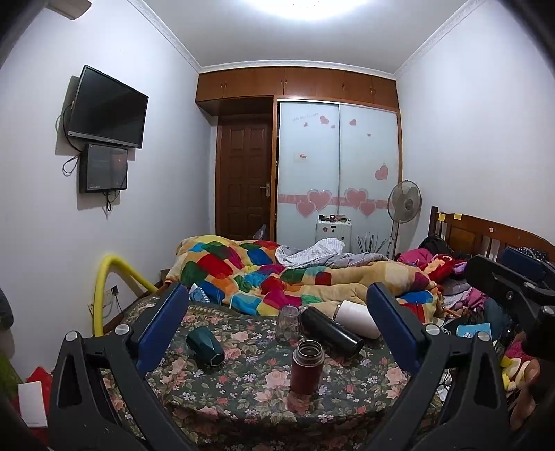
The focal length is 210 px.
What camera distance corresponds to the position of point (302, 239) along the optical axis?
8.158ft

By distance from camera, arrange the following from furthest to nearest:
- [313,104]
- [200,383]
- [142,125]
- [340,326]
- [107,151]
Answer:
1. [313,104]
2. [142,125]
3. [107,151]
4. [340,326]
5. [200,383]

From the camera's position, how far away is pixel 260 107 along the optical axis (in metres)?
2.598

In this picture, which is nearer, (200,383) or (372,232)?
(200,383)

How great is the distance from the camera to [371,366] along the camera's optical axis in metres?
0.389

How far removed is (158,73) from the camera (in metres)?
1.381

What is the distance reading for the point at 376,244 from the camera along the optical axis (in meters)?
2.378

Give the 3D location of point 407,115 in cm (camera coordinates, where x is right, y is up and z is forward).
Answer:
(152.0, 127.5, 193.0)

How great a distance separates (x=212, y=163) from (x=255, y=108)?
40.66 inches

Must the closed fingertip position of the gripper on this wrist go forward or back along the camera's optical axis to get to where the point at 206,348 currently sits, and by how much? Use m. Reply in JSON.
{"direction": "forward", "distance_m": 0.270}

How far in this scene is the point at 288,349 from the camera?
18.63 inches

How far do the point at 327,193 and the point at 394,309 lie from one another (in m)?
2.394

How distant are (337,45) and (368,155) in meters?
1.343

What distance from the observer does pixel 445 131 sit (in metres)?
1.279

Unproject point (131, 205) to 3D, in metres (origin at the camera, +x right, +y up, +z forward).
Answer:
(-1.138, 0.143, 1.378)

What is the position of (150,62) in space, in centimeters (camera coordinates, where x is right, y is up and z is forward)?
(-111.8, 140.4, 120.0)

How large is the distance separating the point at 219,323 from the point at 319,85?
2.591 metres

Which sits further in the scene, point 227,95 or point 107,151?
point 227,95

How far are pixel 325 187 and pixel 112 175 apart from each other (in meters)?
2.093

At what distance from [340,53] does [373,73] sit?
557 mm

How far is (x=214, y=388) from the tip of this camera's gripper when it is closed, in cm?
40.2

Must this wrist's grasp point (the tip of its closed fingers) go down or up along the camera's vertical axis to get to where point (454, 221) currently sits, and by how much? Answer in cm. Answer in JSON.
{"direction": "up", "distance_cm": 5.0}

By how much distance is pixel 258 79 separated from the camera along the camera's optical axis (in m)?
2.176

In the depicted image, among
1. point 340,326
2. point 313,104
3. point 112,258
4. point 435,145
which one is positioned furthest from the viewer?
point 313,104

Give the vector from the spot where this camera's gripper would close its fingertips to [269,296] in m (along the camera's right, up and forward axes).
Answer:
(-0.035, -0.266, 0.712)

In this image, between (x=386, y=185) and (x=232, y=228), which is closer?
(x=386, y=185)

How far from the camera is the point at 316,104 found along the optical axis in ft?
7.271
